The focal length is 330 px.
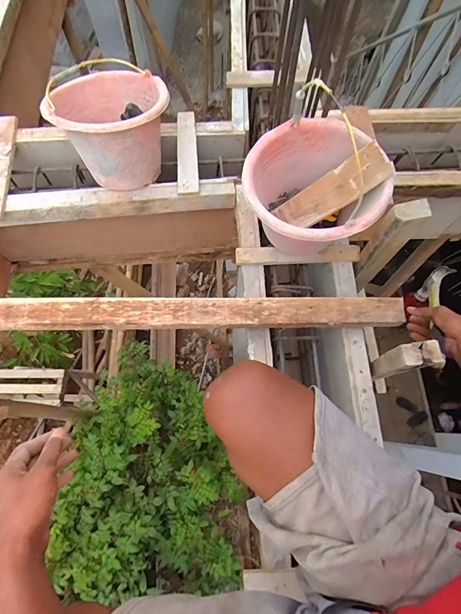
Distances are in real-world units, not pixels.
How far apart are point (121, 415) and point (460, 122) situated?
5.922 feet

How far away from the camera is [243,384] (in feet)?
1.362

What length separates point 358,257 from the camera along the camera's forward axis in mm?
801

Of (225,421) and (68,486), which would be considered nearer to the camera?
(225,421)

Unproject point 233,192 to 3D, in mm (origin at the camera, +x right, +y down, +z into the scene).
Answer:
(7, -304, 859)

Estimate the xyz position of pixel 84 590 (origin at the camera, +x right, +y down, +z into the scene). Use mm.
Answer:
(-602, 1167, 1347)

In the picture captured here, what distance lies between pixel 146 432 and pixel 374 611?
143.4cm

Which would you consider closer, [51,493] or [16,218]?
[51,493]

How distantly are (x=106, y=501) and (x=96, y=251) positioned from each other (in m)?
1.256

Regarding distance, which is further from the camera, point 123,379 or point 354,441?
point 123,379

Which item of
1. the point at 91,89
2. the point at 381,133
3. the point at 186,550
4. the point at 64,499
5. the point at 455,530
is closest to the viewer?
the point at 455,530

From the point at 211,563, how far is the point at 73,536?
0.744 meters

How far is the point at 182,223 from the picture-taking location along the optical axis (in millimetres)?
1066

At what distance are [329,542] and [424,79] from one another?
9.078 ft

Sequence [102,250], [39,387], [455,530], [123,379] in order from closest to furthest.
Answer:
[455,530]
[102,250]
[123,379]
[39,387]

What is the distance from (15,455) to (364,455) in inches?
17.44

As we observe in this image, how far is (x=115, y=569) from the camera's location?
4.686 feet

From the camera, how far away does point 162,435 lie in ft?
6.926

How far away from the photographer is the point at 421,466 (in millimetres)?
2310

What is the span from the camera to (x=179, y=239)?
45.24 inches

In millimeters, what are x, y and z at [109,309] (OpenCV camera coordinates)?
(-257, 5, 692)

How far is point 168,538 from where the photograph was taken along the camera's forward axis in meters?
1.647

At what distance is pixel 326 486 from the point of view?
0.362 metres
